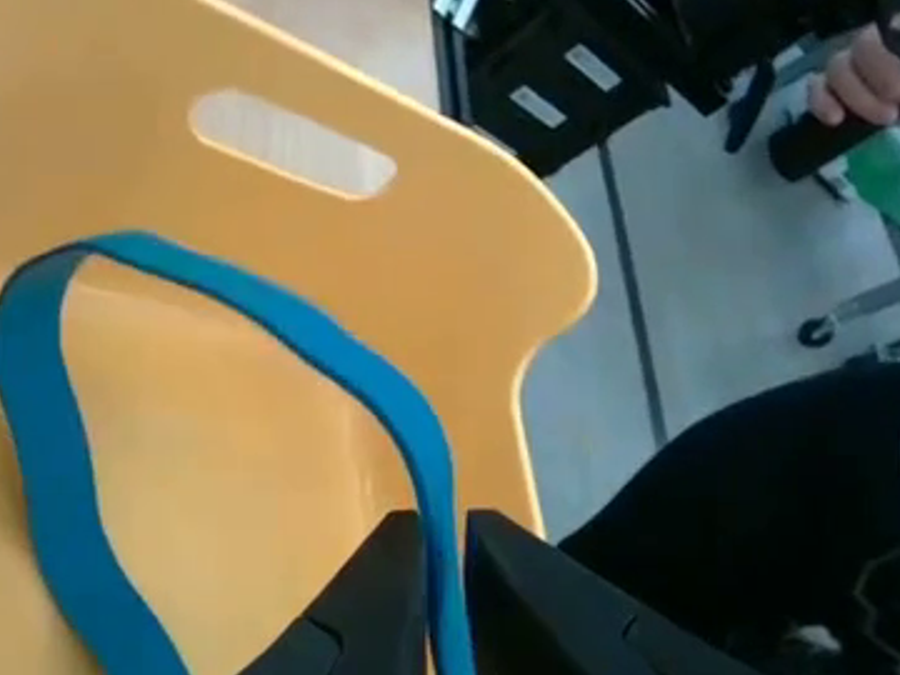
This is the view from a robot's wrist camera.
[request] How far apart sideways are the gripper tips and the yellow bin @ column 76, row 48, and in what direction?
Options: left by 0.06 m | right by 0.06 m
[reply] left by 0.06 m
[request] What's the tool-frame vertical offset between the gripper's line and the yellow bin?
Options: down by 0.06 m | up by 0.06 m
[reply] up by 0.06 m
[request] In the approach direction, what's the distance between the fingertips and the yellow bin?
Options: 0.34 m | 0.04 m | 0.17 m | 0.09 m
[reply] 0.04 m
